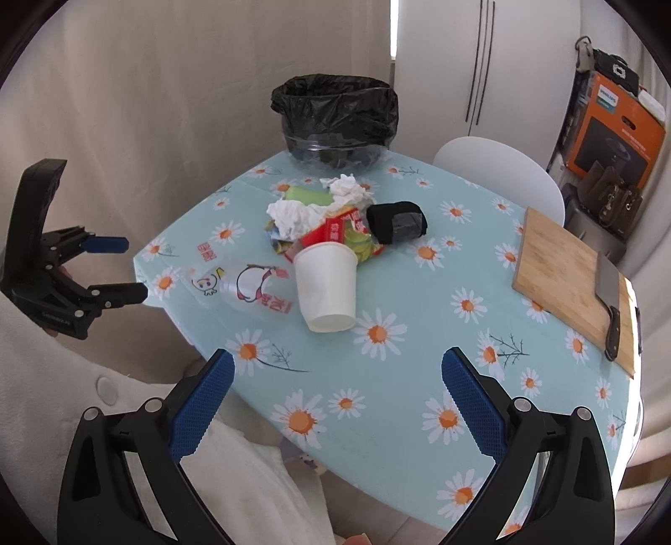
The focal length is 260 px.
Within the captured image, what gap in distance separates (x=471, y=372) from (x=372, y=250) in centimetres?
27.8

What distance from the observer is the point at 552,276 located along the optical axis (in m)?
0.319

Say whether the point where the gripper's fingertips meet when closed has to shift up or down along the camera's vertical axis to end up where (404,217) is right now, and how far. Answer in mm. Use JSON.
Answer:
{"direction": "up", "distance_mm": 124}

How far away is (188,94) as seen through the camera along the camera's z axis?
1.508 feet

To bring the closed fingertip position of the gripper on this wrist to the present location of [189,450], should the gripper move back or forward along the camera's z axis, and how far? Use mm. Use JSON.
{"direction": "back", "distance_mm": 67}

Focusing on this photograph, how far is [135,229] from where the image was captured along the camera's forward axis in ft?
1.744

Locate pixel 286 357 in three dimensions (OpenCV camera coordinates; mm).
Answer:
(-56, 92, 288)

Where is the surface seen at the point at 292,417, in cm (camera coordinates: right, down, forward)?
(-4.4, 14.8, 24.5)

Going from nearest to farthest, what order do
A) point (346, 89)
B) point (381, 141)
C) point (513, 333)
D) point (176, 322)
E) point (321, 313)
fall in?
point (321, 313), point (513, 333), point (176, 322), point (381, 141), point (346, 89)

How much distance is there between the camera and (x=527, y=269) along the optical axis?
1.082 feet

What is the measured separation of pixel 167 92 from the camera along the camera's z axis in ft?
1.337

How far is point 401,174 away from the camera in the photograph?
51.7 cm

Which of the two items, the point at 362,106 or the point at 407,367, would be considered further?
the point at 362,106

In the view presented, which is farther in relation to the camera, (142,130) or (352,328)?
(142,130)

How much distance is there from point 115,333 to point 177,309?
51.0 cm

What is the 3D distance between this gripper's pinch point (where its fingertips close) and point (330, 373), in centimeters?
16.2

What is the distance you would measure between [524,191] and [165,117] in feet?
2.994

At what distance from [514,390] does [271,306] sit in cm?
33.4

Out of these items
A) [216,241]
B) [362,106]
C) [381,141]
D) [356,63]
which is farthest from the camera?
[356,63]

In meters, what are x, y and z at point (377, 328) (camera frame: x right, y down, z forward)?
(0.052, 0.060, 0.306)

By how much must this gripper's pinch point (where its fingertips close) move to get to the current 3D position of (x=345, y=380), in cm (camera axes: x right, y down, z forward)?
(1.1, 7.6, 14.1)

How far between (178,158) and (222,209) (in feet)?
0.928

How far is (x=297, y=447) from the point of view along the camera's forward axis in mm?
230

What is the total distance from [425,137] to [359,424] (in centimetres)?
160.4

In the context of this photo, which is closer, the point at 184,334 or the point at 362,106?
the point at 184,334

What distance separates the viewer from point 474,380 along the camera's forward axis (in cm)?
8.1

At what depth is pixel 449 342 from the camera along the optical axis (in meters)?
0.289
